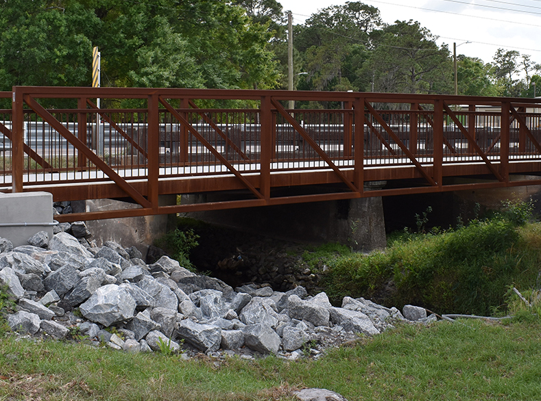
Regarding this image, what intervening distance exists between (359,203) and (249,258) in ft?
12.0

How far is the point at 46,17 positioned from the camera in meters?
30.6

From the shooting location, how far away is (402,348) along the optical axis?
9.27 meters

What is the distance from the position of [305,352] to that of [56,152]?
8.19 metres

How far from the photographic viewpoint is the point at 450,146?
1568cm

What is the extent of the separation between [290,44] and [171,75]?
11781mm

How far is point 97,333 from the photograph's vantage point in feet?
26.6

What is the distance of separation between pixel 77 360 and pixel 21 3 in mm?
28163

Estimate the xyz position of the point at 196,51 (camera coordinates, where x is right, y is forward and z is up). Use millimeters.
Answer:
(-3531, 33611, 7177)

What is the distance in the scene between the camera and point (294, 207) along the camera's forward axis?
793 inches

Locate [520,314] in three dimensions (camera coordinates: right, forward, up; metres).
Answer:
(3.97, 10.85, -1.82)

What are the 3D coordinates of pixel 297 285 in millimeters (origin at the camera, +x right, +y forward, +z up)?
(697, 17798, -2126)

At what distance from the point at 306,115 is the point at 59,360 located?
28.0ft

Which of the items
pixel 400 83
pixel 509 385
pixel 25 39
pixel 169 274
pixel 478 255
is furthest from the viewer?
pixel 400 83

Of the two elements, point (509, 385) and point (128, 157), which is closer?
point (509, 385)

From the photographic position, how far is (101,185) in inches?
458

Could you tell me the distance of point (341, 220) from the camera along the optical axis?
61.4ft

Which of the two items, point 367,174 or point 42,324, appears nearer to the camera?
point 42,324

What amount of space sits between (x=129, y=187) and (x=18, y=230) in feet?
6.54

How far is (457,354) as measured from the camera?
9.03 meters

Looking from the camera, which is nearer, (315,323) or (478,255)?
(315,323)

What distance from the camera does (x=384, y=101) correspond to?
1415 centimetres

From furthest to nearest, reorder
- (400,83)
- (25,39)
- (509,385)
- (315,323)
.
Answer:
1. (400,83)
2. (25,39)
3. (315,323)
4. (509,385)
